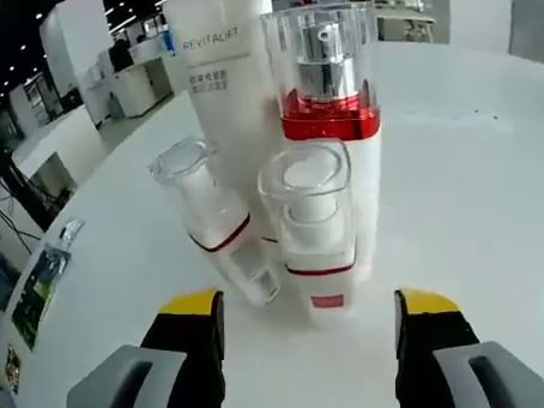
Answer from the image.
The camera depth at the point at <308, 400> is 0.119 metres.
The point at <302, 363> sits 0.138 metres from the camera.
Of the point at <403, 205> and the point at <152, 106>, nearest the camera position is the point at <403, 205>.
Measured from the camera, the farther of the point at <473, 243> and the point at <362, 361> is the point at <473, 243>.
The actual distance between the point at <302, 363> and the point at <403, 205> is close to 0.154 metres.
From the lens, the point at <210, 196> is about 0.105 metres away.
